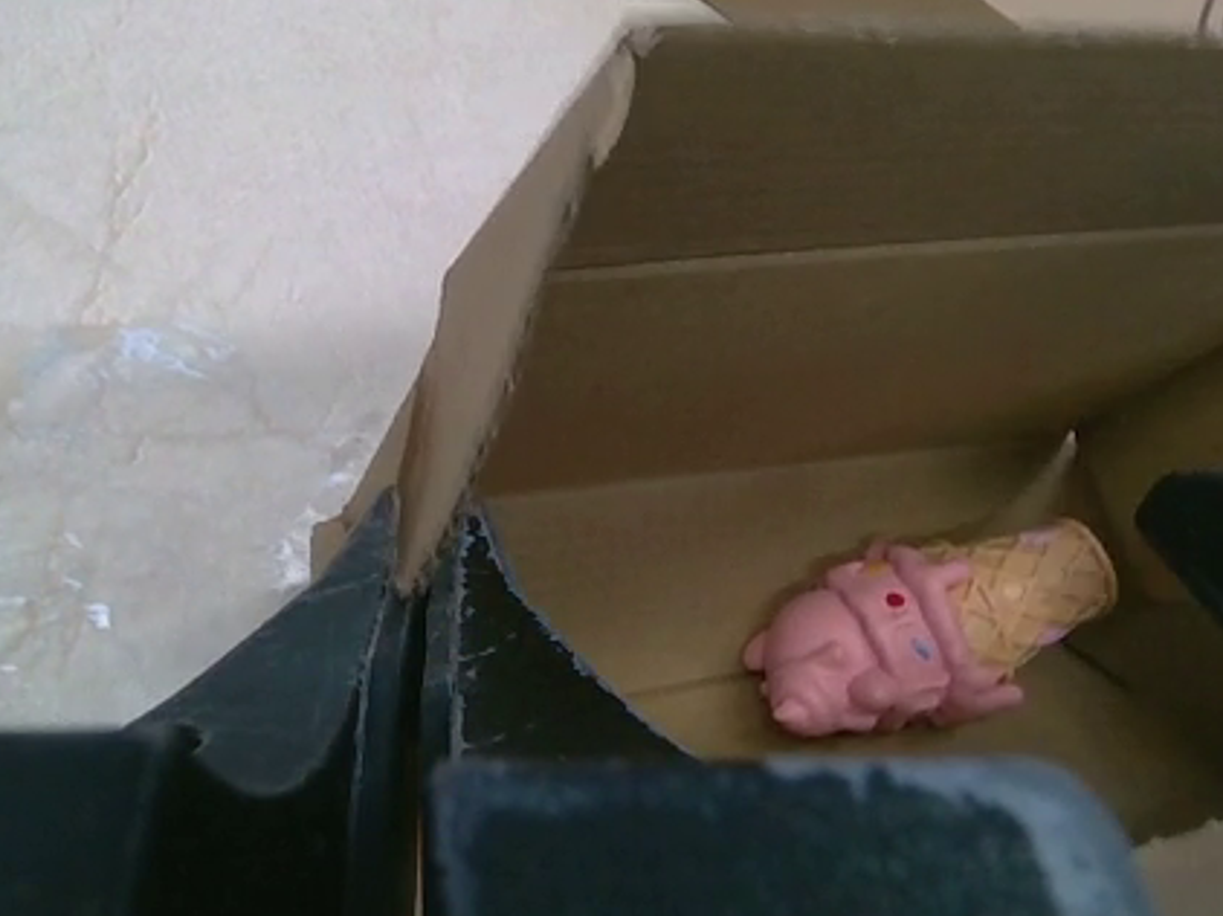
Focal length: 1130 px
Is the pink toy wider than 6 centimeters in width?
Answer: no
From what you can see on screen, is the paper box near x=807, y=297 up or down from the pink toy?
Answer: up
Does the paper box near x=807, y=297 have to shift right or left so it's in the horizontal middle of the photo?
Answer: left
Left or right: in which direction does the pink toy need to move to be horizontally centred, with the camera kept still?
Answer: left
